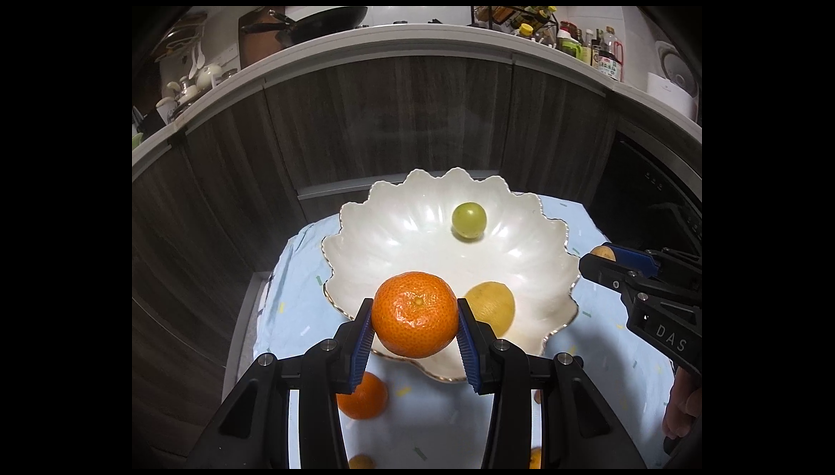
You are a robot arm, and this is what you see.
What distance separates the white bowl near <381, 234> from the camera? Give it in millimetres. Around 290 millimetres.
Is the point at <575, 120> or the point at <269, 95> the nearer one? The point at <269, 95>.
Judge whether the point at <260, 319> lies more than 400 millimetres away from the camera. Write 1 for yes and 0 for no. 0
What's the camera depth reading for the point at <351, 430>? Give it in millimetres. Around 145 millimetres.
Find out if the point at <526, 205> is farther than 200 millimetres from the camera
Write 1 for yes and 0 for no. 1
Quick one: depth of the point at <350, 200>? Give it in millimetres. Around 584 millimetres.
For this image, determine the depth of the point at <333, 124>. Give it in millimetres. Around 431 millimetres.
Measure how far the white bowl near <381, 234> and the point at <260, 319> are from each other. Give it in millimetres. Around 201 millimetres.
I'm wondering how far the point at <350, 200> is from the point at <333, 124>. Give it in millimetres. Around 220 millimetres.
